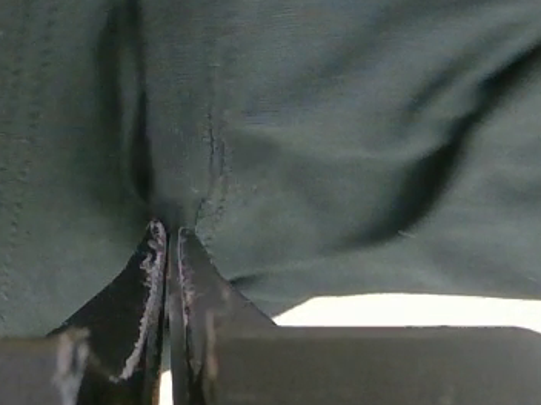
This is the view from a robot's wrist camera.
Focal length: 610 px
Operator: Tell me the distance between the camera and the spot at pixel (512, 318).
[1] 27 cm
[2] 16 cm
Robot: 1
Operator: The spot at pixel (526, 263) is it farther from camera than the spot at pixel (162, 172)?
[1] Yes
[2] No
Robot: 1
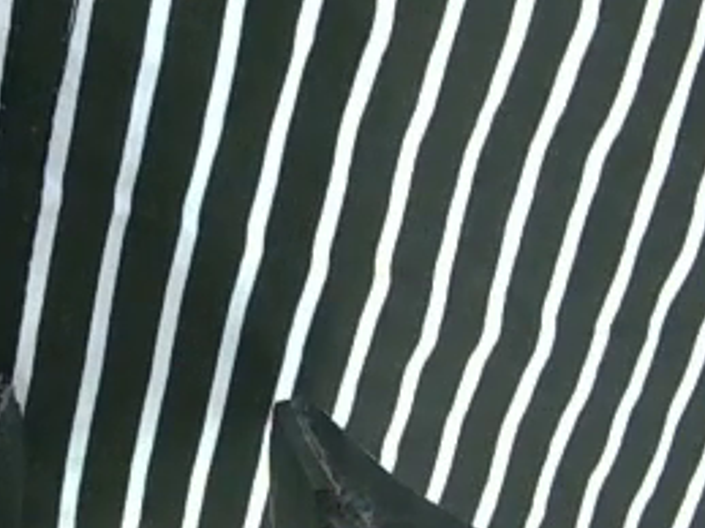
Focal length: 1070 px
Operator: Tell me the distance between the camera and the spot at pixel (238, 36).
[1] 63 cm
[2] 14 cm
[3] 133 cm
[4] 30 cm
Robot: 2
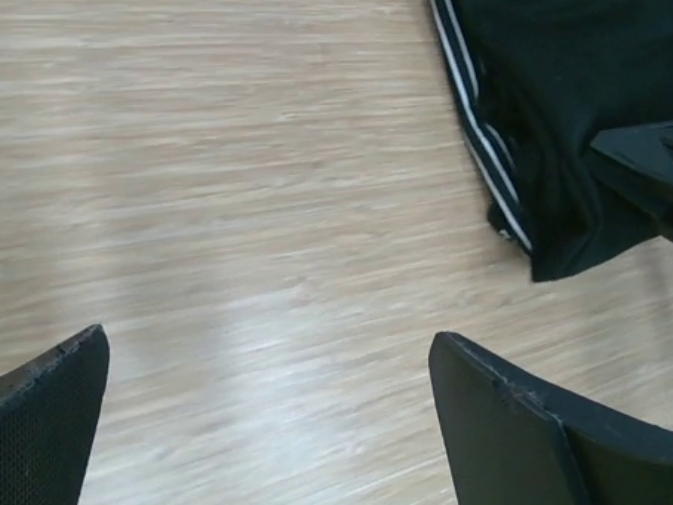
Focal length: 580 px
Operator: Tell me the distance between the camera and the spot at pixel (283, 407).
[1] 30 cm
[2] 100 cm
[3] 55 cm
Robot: 1
